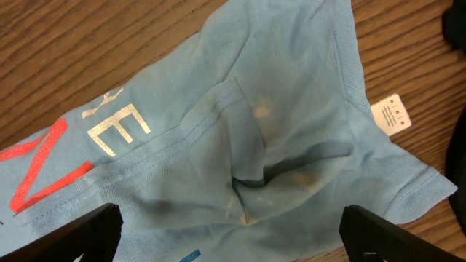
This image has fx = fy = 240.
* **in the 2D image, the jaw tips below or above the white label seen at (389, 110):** below
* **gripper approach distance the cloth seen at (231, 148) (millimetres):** 66
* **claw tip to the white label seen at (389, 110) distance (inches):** 6
